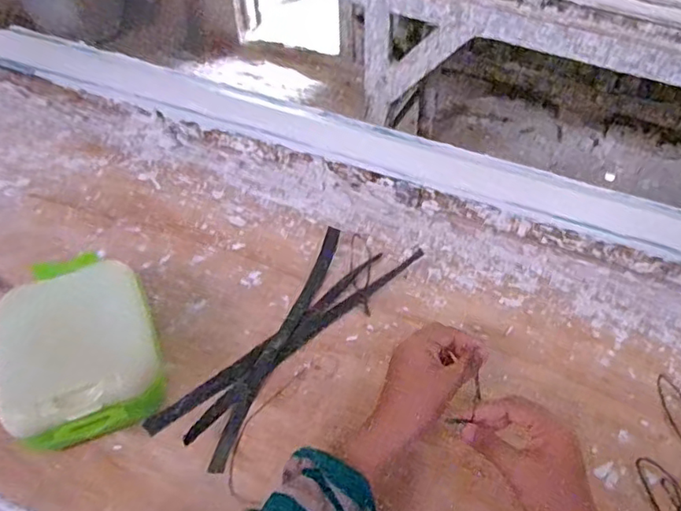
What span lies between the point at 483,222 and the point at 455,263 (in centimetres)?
8.4

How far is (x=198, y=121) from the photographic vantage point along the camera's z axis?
2.612 feet

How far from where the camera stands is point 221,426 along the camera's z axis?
1.663ft

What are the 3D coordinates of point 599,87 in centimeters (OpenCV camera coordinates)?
(115.9, -75.1, 231.7)

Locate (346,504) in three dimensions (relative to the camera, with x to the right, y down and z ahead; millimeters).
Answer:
(6, 180, 404)

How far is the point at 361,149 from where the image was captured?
73.3cm

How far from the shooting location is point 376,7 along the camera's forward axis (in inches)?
58.97

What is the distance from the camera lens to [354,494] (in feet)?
1.342

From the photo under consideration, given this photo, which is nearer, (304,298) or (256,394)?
(256,394)

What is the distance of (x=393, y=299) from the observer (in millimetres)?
621

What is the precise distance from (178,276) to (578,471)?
1.509ft

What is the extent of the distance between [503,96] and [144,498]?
238.9 cm

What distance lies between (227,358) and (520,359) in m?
0.296

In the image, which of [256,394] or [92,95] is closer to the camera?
[256,394]

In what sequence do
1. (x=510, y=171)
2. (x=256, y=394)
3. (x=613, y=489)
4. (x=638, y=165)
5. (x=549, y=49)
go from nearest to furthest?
(x=613, y=489) → (x=256, y=394) → (x=510, y=171) → (x=549, y=49) → (x=638, y=165)

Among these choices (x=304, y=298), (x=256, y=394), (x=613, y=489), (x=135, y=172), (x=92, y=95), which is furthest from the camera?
(x=92, y=95)

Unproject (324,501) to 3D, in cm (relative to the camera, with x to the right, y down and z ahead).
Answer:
(-0.9, 17.9, 40.7)

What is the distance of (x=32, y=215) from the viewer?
728 mm

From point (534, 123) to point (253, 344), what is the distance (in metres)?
2.192

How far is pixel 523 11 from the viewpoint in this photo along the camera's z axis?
1.345 m

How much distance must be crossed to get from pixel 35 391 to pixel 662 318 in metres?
0.618

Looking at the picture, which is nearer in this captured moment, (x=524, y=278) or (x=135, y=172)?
(x=524, y=278)

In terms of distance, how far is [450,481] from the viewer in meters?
0.461
